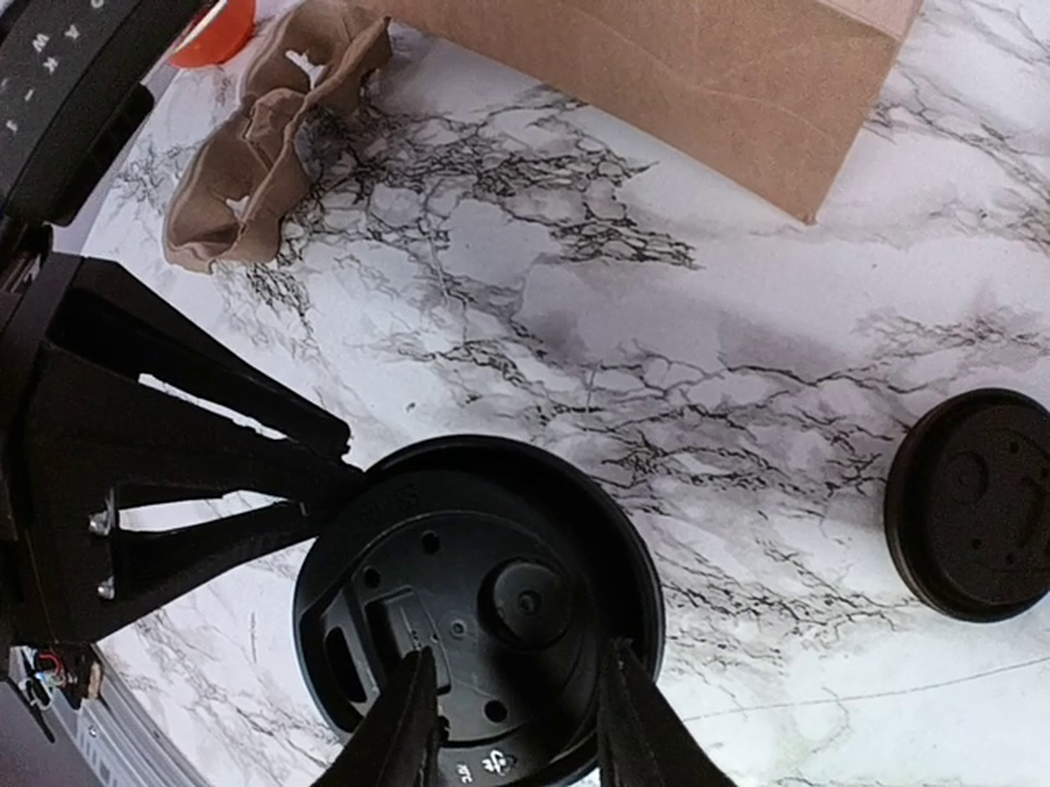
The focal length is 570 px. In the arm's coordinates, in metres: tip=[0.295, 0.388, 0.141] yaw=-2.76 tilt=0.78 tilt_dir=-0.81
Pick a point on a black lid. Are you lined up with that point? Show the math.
Black lid: at (968, 492)
Where the gripper would land, going straight down: (532, 664)
Error right in the image ≈ 0.134 m
Error up in the image ≈ 0.027 m
Image right, in the arm's axes = (cos(yaw), sin(yaw)) = (cos(-2.76), sin(-2.76)) = (-0.928, -0.372)
Image up, in the arm's axes = (-sin(yaw), cos(yaw)) = (0.372, -0.928)
Move = error right · image right + error up · image up = 0.134 · (-0.928, -0.372) + 0.027 · (0.372, -0.928) = (-0.114, -0.075) m
Target = tip + move = (0.295, 0.388) + (-0.114, -0.075) = (0.181, 0.313) m
Length of the move = √((-0.114)² + (-0.075)²) = 0.136 m
Lined up (within 0.02 m)? 0.136 ≥ 0.02, so no
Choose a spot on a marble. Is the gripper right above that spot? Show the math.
Marble: at (504, 263)
Where the gripper would land, going straight down: (532, 664)
Error right in the image ≈ -0.049 m
Error up in the image ≈ 0.150 m
Image right, in the arm's axes = (cos(yaw), sin(yaw)) = (cos(-2.76), sin(-2.76)) = (-0.928, -0.372)
Image up, in the arm's axes = (-sin(yaw), cos(yaw)) = (0.372, -0.928)
Move = error right · image right + error up · image up = -0.049 · (-0.928, -0.372) + 0.150 · (0.372, -0.928) = (0.101, -0.121) m
Target = tip + move = (0.295, 0.388) + (0.101, -0.121) = (0.396, 0.267) m
Length of the move = √(0.101² + (-0.121)²) = 0.158 m
Lined up (within 0.02 m)? 0.158 ≥ 0.02, so no
